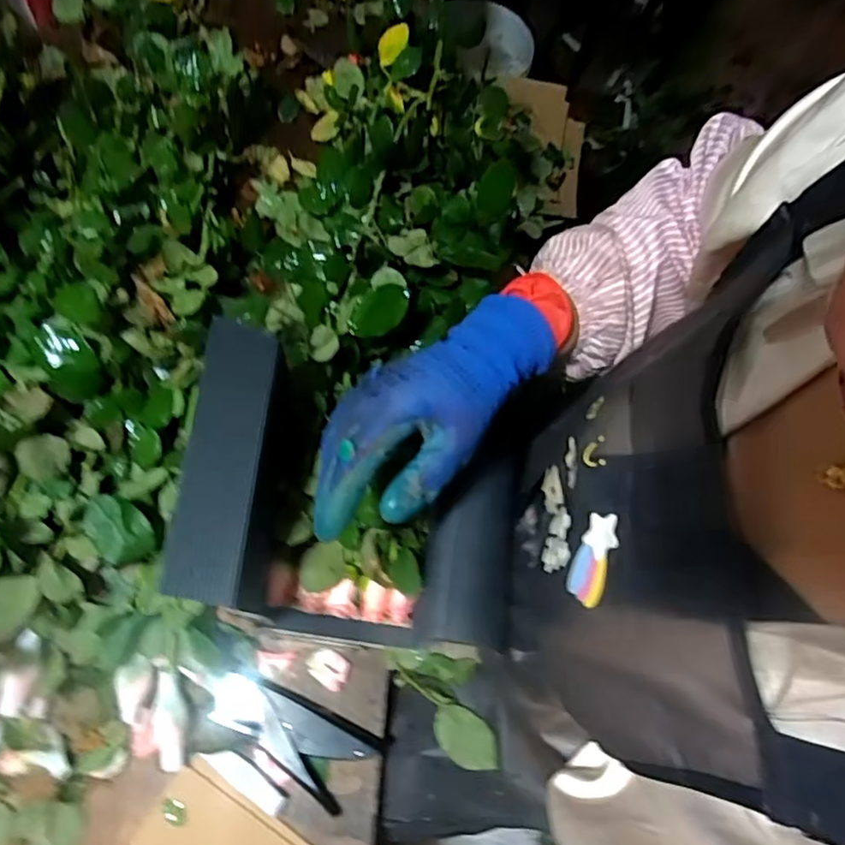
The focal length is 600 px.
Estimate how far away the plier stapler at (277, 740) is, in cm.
54.5
